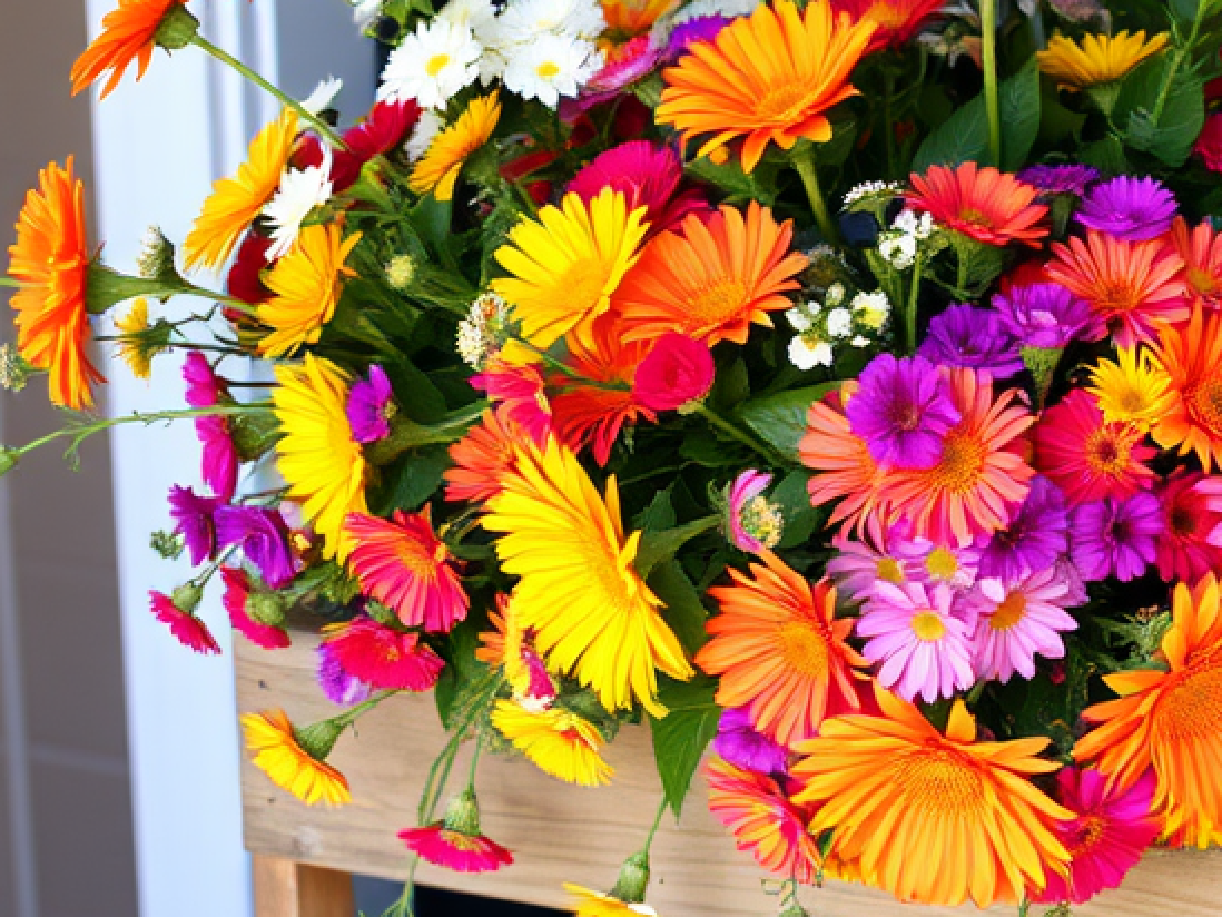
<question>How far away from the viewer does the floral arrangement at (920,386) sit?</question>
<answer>164.7 centimetres</answer>
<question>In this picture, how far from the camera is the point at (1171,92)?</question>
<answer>176.5 centimetres</answer>
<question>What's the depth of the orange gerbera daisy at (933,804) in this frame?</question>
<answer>166.5 centimetres</answer>
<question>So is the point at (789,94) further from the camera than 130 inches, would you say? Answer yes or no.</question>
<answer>no</answer>
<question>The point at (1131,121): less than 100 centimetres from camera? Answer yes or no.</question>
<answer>no</answer>
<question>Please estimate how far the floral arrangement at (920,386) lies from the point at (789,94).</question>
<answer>11.7 centimetres</answer>
